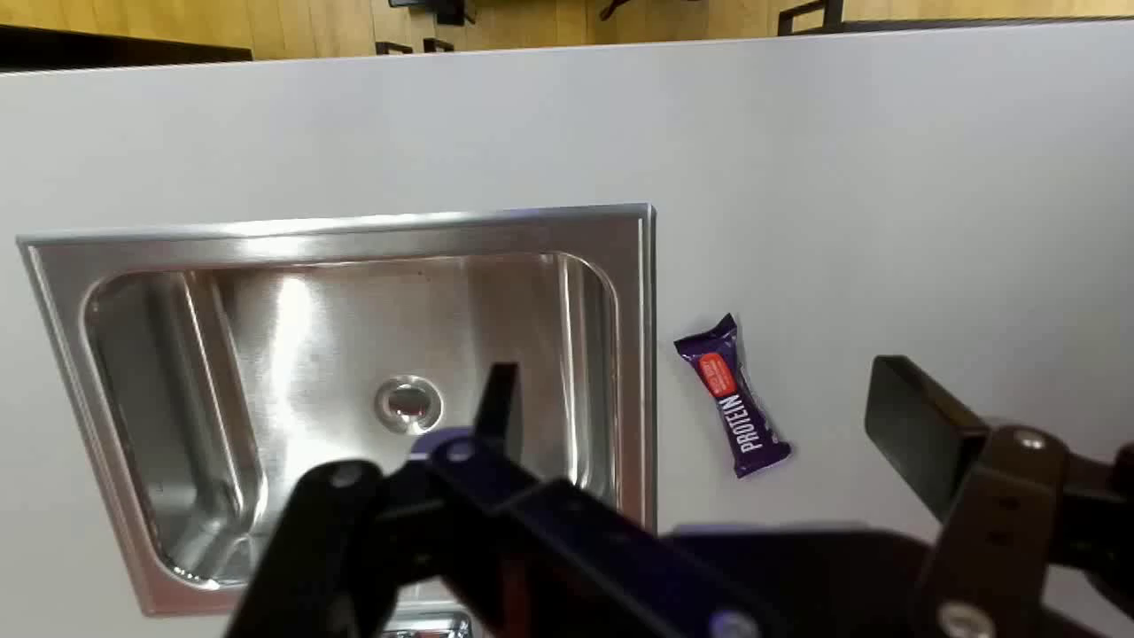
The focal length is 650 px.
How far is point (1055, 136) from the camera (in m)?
0.475
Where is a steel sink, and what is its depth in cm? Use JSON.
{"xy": [634, 354], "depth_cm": 52.7}
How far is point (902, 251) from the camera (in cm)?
50.2
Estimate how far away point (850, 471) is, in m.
0.566
